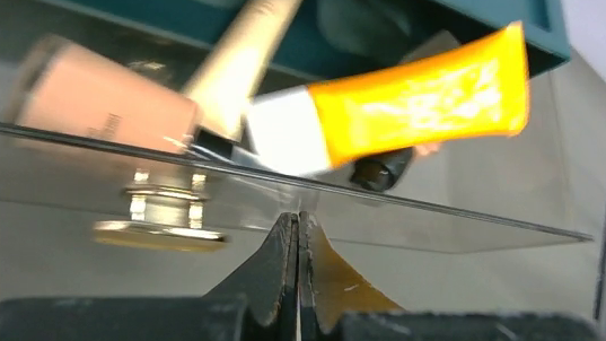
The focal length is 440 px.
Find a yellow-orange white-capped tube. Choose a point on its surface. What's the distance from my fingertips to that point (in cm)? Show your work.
Where the fingertips would meet: at (298, 223), depth ≈ 14.9 cm
Yellow-orange white-capped tube: at (466, 92), depth ≈ 16.9 cm
Forward = object depth − fingertip depth = 16.9 − 14.9 = 2.0 cm
Right of the fingertips ≈ 6.5 cm
Down from the fingertips ≈ -4.8 cm
Distance = √(forward² + right² + down²) = √(2.0² + 6.5² + (-4.8)²) = 8.3 cm
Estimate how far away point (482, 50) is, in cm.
16.7
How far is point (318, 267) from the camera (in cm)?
9.6
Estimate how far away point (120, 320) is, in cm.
3.3
